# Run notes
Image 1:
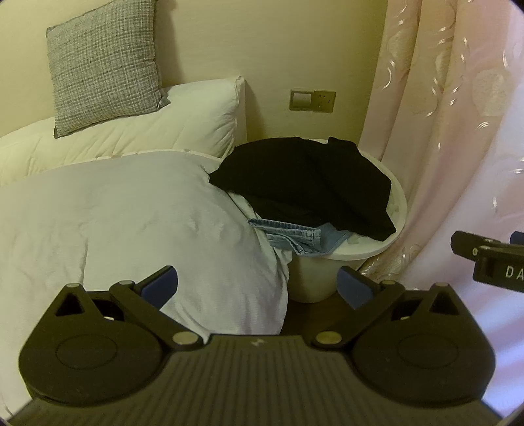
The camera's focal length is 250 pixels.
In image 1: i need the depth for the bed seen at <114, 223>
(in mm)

~502 millimeters

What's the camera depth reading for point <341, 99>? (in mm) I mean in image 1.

~811 millimeters

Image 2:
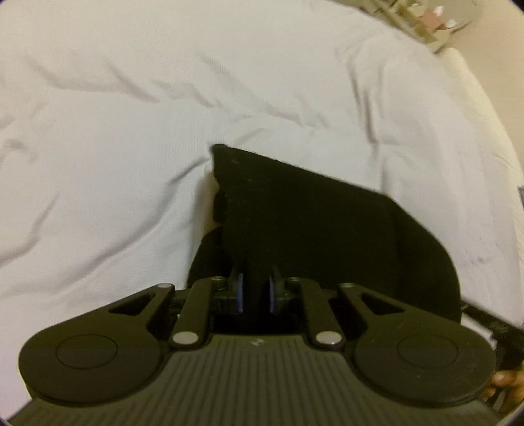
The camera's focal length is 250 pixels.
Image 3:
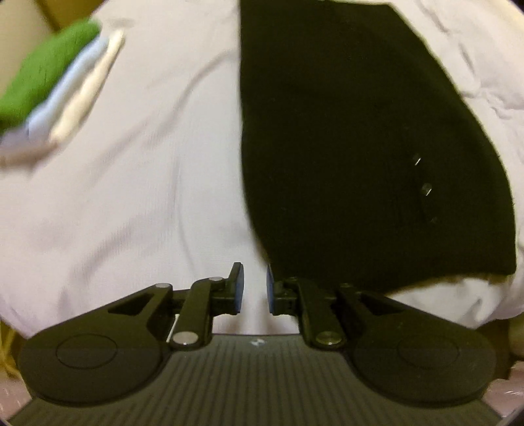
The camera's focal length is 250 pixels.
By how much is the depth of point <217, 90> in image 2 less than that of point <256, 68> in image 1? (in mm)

371 millimeters

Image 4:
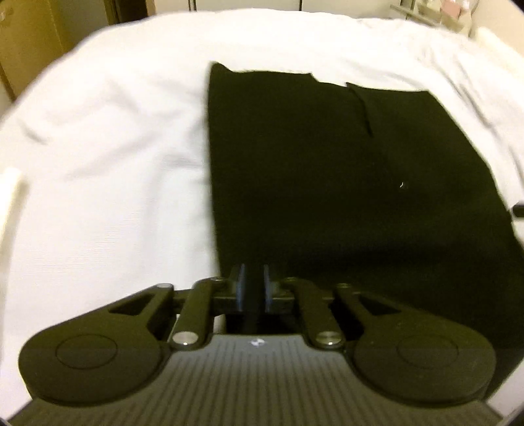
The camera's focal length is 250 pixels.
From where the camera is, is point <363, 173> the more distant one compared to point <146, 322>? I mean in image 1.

yes

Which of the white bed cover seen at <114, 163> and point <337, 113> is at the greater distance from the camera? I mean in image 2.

point <337, 113>

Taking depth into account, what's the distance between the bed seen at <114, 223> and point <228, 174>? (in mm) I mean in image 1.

~298 millimeters

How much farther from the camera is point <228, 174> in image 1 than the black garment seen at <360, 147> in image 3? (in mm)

353 millimeters

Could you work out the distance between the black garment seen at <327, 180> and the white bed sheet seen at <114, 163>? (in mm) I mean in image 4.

~210 millimeters

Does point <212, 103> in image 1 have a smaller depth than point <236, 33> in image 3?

no

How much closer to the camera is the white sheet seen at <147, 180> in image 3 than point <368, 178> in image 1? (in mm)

401 millimeters

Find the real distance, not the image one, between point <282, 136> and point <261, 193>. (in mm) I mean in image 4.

~72 millimeters

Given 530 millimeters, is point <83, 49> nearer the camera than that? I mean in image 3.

yes

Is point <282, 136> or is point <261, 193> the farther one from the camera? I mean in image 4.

point <282, 136>

